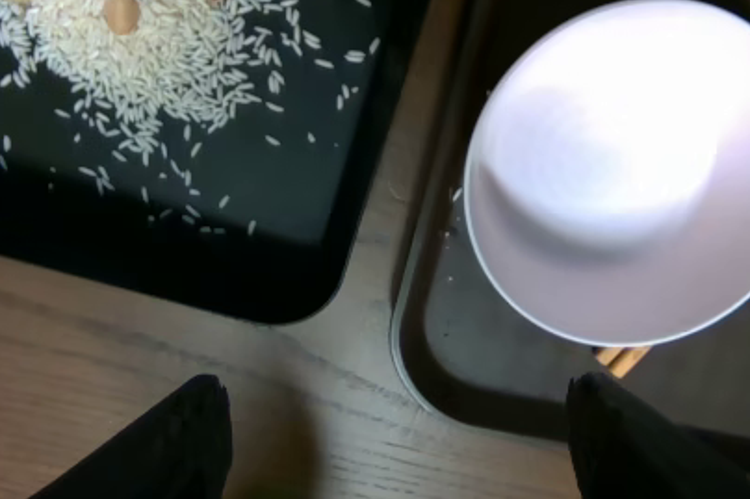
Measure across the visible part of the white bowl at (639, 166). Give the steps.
Actual size ≈ 12.0 cm
Edge pixels: (640, 0), (640, 344)
Size in pixels = 344 - 0 = 344 px
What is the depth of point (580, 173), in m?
0.241
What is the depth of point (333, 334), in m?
0.265
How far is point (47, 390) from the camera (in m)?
0.267
